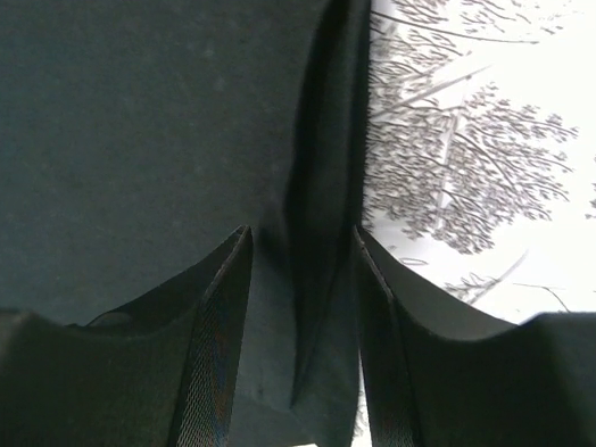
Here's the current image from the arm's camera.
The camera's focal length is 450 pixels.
Tell me how much farther the gripper must advance to line up with the black cloth seen at (x=156, y=59). Answer in a sentence.
Answer: In the pointing direction, the distance still to close between the jaws and the black cloth seen at (x=156, y=59) is 4.4 cm.
Left or right: which way must the jaws travel to line up with the black cloth seen at (x=156, y=59)? Answer in a sentence.
Answer: For alignment with the black cloth seen at (x=156, y=59), the direction of travel is left.
